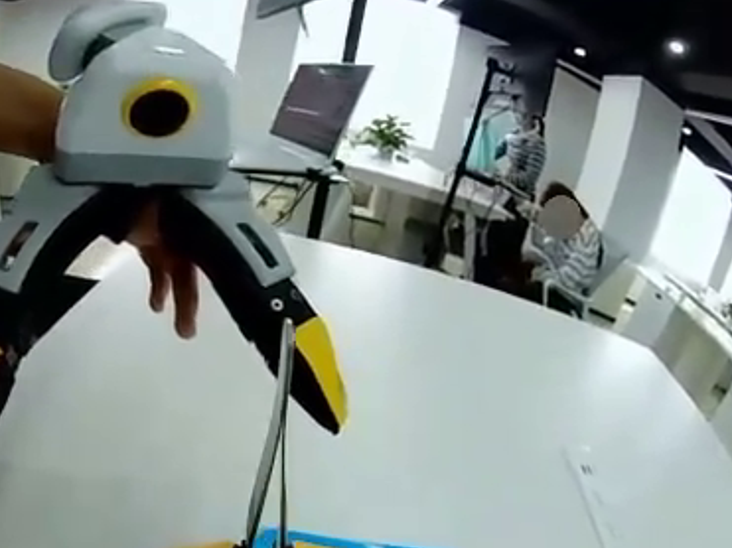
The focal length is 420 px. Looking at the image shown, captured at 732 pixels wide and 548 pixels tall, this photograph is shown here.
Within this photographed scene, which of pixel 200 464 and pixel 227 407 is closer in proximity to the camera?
pixel 200 464

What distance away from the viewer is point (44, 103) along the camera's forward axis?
0.184 metres

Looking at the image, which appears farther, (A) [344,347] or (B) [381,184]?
(B) [381,184]

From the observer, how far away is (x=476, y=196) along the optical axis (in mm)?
2177

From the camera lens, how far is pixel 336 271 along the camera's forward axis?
67.2 centimetres

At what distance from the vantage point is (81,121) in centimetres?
12.5

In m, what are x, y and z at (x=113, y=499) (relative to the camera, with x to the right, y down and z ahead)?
(-0.158, 0.142, 0.201)

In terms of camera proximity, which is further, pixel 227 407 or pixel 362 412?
pixel 362 412

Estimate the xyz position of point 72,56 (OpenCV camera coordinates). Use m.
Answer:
(-0.110, -0.099, 0.124)

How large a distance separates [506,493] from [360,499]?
0.146 metres

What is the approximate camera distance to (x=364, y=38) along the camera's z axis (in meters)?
3.666

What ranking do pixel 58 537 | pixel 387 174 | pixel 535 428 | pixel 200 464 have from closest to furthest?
pixel 58 537
pixel 200 464
pixel 535 428
pixel 387 174

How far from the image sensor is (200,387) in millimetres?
331

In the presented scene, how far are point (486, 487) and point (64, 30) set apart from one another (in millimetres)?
422

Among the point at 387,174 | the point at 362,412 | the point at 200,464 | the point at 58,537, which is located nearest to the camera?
the point at 58,537

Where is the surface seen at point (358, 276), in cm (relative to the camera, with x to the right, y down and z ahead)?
(-1.3, 0.5, 67.5)

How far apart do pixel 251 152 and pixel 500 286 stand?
1876mm

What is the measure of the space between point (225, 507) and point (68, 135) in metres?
0.239

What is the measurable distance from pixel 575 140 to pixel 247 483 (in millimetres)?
4581

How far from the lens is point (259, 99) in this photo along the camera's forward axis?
3.783 metres

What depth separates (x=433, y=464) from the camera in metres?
0.334

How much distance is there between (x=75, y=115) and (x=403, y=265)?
0.699m

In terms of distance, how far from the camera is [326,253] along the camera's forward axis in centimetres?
74.1
